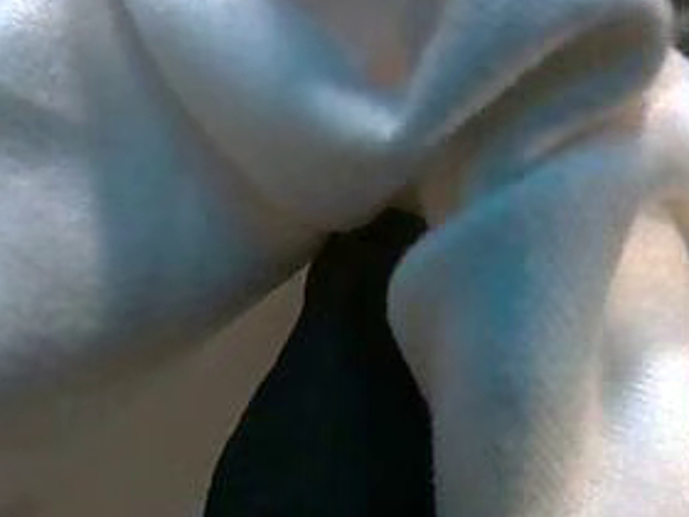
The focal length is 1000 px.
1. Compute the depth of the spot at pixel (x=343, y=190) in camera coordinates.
70 mm
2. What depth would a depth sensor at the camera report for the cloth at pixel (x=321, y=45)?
69 mm
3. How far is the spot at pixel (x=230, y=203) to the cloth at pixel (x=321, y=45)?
15 mm
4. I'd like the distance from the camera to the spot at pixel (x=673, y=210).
64 mm
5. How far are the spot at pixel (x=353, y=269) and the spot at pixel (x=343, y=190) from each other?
7 mm
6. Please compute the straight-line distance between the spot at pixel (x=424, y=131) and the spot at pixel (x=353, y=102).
7 mm
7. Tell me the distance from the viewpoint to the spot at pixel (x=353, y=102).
66 mm
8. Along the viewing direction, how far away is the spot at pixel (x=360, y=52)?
68 mm
